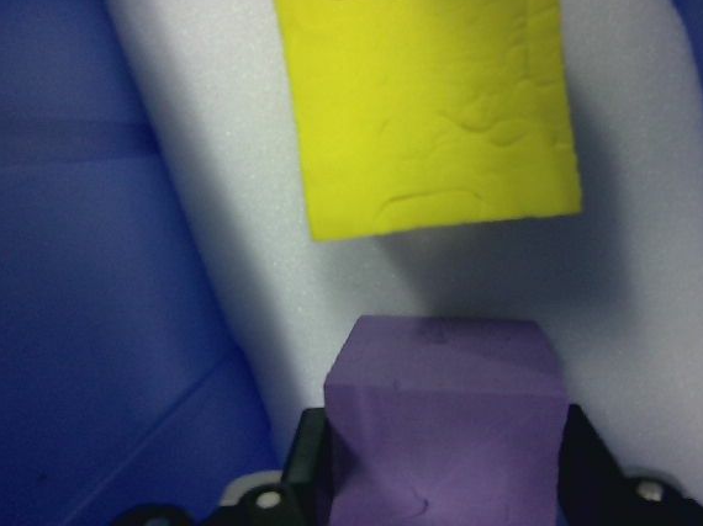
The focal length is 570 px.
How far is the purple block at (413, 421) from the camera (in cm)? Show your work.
Physical size ≈ 5.6 cm
Edges: (331, 421), (565, 421)
Size in pixels = 565 - 331 = 234 px
Depth = focal length · physical size / size in pixels = 570 · 5.6 / 234 = 13.6 cm
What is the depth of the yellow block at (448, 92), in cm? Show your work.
Physical size ≈ 5.9 cm
Edges: (295, 115), (563, 75)
Size in pixels = √((563 - 295)² + (115 - 75)²) = 271 px
Depth = focal length · physical size / size in pixels = 570 · 5.9 / 271 = 12.4 cm
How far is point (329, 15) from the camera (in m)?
0.12
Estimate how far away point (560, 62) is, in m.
0.12
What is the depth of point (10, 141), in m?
0.14
